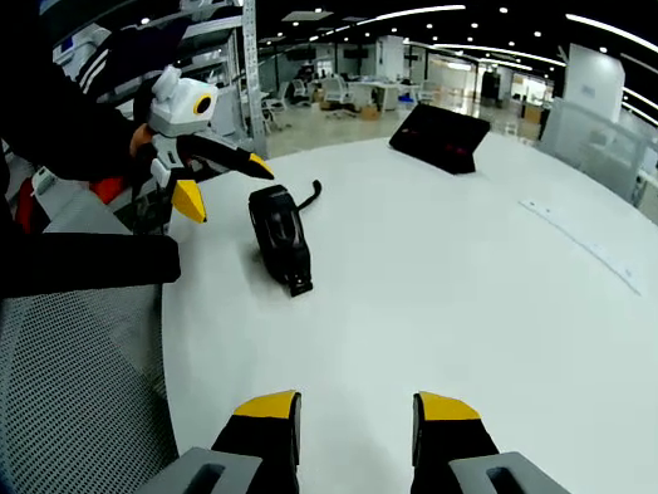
Tell me how far into the scene point x=327, y=404 sits, measured from the camera. Report lengths in mm. Digits only.
172
camera to point x=379, y=84 distance pls
Report lengths in mm. Digits only.
3770
How far is point x=330, y=127 from me, looking through this camera? Report lengths in mm. Digits only.
3458
What's the camera depth reading for point x=352, y=82? Report lengths in mm. Digits only.
3960
Of point x=330, y=376 and point x=226, y=309, which is a longer way from the camera?
point x=226, y=309
If I'm looking through this camera, how far away is point x=397, y=360? Report lengths in mm. Digits only.
195
